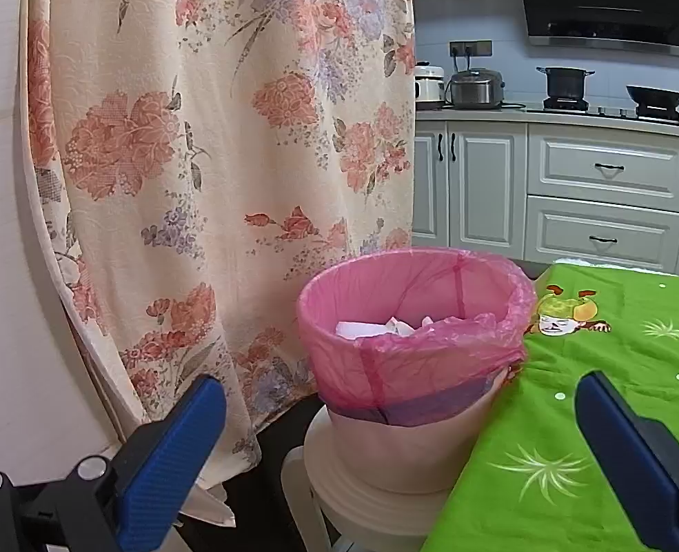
Range to the point at [598, 103]? Answer in a sentence.
The range from the camera to the point at [598, 103] is 180.5 centimetres.
Please tell me whether the point at [560, 38] or the point at [649, 501] is farther from the camera. Answer in a sentence.
Seen from the camera, of the point at [560, 38] and the point at [649, 501] the further one is the point at [560, 38].
I need to know which is nearer the camera, the point at [176, 497] or the point at [517, 330]. Answer in a sentence.
Between the point at [176, 497] and the point at [517, 330], the one that comes first in depth is the point at [176, 497].
Please identify which of the point at [167, 199] and the point at [396, 297] is nearest the camera. Answer in a sentence.
In this photo, of the point at [167, 199] and the point at [396, 297], the one closer to the camera is the point at [167, 199].
From the point at [396, 297], how far is the point at [517, 330]? Answer in a sentence.
The point at [396, 297] and the point at [517, 330] sit about 23.3 centimetres from each other.
Let me check the distance from the point at [167, 199] to the point at [176, 497]. Answer in a sentence.
The estimated distance from the point at [176, 497] to the point at [167, 199] is 32.7 centimetres.
